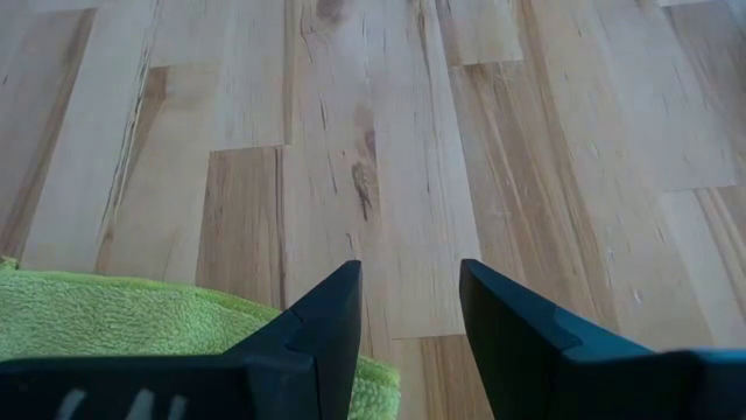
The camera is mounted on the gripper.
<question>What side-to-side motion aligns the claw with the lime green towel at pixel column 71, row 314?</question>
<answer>left: 5.9 inches</answer>
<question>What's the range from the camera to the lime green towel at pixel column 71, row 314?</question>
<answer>6.7 inches</answer>
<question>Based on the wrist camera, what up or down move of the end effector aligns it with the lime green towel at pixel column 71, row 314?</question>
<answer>down: 1.9 inches</answer>
